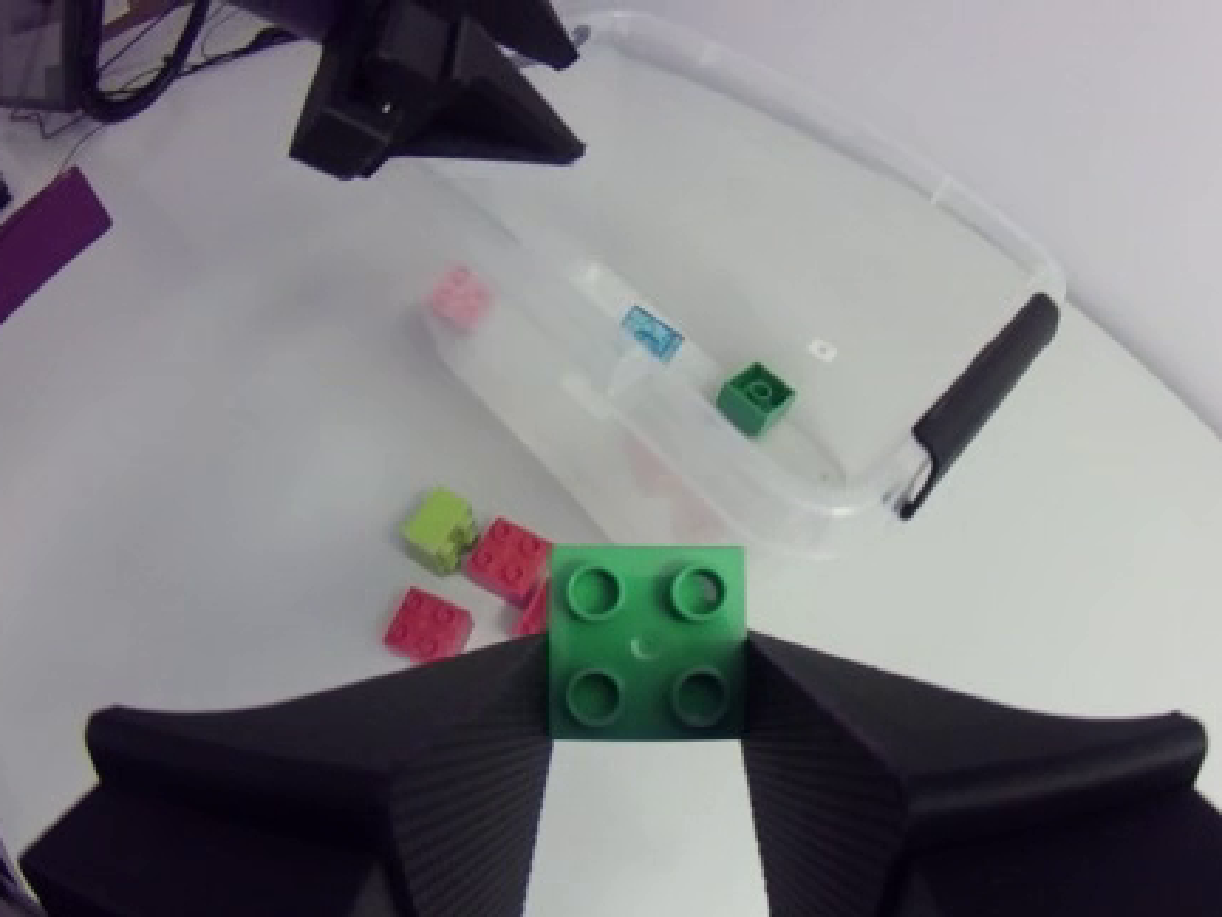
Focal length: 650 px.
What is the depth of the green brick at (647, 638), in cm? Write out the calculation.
Real size ≈ 3.0 cm
Edge pixels: (647, 547), (647, 740)
Apparent size = 740 − 547 = 193 px
Depth = focal length × real size / apparent size = 650 × 3.0 / 193 = 10.1 cm
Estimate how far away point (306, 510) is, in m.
0.314
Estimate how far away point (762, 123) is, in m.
0.284
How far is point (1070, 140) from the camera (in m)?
0.411
